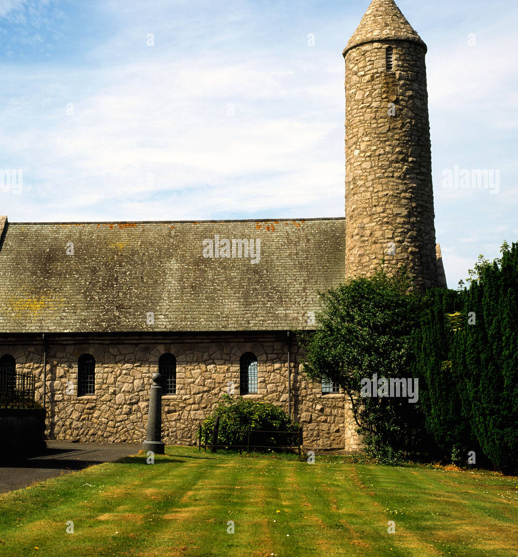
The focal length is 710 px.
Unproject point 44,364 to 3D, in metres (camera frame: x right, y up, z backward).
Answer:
(-7.72, -3.12, -25.21)

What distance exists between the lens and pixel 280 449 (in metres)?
21.0

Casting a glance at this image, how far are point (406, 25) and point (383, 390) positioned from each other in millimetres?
12936

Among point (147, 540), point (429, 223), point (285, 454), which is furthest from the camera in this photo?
point (429, 223)

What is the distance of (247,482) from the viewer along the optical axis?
1368 centimetres

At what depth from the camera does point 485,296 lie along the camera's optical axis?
1636 cm

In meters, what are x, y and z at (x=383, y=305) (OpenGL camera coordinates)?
(3.73, -0.81, -21.42)

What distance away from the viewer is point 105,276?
27087 millimetres

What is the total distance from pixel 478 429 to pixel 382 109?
12.0m

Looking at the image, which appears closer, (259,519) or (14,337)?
(259,519)

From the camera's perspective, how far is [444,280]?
28.2 m

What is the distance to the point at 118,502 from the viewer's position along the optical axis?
1079cm

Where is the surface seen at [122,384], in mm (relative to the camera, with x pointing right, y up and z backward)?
(-4894, -3790, -25165)

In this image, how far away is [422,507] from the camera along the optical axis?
11.7m

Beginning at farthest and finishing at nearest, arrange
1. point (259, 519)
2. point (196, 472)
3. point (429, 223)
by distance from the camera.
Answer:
point (429, 223)
point (196, 472)
point (259, 519)

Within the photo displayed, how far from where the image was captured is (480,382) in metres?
16.4

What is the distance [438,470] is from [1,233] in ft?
64.8

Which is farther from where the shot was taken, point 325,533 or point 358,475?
point 358,475

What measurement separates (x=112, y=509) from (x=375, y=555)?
4.07 meters

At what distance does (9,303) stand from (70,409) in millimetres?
4725

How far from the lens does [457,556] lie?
8239mm

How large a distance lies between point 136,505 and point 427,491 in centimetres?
617

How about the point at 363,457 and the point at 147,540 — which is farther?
the point at 363,457
